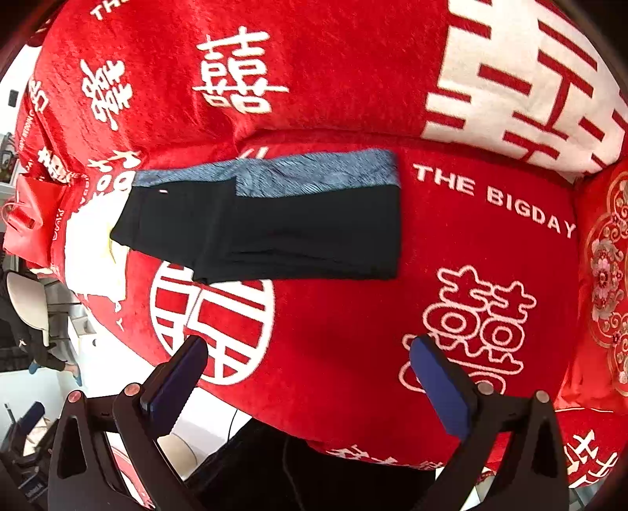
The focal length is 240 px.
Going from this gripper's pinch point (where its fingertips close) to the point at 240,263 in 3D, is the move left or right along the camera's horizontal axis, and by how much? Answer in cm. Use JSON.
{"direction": "left", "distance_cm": 10.3}

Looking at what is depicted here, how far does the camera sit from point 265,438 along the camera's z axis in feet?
1.224

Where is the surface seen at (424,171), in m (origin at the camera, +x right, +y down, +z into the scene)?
(0.170, -0.138, 0.309)

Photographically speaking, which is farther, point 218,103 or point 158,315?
point 158,315

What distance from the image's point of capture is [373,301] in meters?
0.305

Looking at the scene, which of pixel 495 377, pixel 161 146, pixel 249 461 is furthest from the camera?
pixel 161 146

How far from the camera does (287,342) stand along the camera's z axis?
0.328m

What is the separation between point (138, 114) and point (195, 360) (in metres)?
0.502

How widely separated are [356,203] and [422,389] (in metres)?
0.260

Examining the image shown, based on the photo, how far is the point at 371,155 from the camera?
31.0 cm

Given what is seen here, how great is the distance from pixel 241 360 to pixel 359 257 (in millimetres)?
236

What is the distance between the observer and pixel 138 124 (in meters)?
0.344

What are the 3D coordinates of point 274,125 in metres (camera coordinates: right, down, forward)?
(-0.053, -0.215, 0.328)

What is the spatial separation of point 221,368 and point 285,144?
1.290 feet

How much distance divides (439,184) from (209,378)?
489mm

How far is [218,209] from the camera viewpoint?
37.2 centimetres

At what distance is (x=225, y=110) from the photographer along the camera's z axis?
1.053 feet

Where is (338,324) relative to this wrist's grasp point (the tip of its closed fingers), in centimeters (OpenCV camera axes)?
(3.7, 4.3, 18.3)

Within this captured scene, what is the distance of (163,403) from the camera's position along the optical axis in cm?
6.7

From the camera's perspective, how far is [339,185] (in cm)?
30.2

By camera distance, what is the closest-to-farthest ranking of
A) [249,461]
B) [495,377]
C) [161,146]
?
[495,377]
[249,461]
[161,146]

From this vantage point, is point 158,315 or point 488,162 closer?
point 488,162

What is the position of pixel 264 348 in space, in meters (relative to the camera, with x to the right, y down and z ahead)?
(-0.066, 0.122, 0.336)

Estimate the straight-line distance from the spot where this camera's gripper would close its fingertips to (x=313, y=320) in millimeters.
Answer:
197

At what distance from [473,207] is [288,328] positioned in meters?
0.321

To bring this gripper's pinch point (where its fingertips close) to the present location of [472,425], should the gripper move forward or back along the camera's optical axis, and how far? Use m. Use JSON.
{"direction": "back", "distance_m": 0.078}
